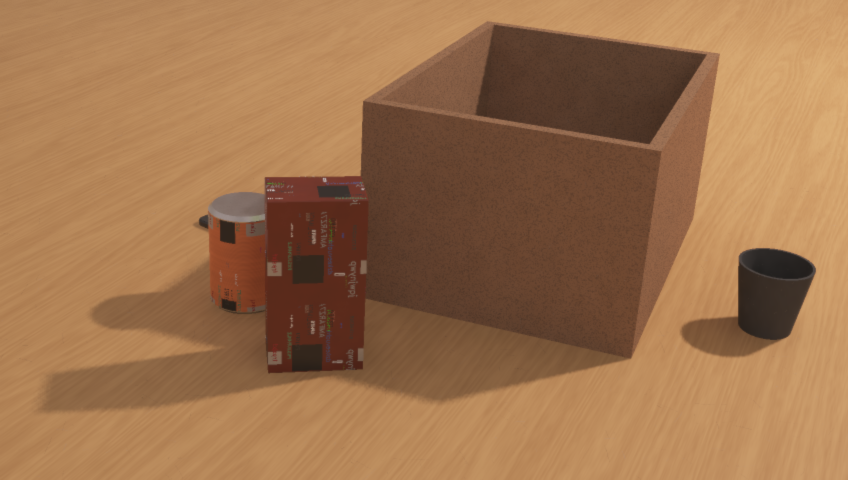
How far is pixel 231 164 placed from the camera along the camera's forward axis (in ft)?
5.15

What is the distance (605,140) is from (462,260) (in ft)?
0.66

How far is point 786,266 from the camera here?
1210 millimetres

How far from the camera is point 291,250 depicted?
40.24 inches

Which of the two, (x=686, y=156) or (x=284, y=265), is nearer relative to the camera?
(x=284, y=265)

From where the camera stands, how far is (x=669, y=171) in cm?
113.1

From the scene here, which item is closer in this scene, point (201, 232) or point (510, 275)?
point (510, 275)

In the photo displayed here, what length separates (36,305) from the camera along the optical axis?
1.17 meters

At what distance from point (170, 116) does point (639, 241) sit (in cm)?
90.9

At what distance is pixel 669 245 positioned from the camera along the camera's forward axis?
1.27 m

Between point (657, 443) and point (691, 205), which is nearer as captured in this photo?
point (657, 443)

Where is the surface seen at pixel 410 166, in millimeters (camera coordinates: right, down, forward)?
(-14, -74, 1143)

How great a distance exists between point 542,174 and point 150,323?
422mm

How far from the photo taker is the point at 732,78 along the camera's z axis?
6.929 feet

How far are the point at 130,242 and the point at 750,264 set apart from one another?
2.295 ft

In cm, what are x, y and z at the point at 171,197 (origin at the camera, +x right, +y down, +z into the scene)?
(-32.3, -5.4, 145.0)

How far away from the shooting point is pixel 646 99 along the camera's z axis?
56.16 inches
